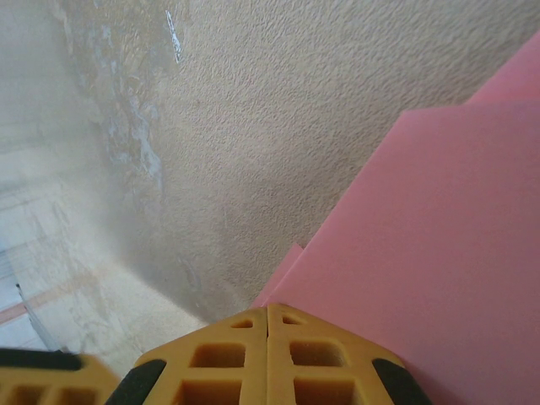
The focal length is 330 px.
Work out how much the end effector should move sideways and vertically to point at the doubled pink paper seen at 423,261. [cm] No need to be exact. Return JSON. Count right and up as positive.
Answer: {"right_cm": 3, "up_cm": 4}
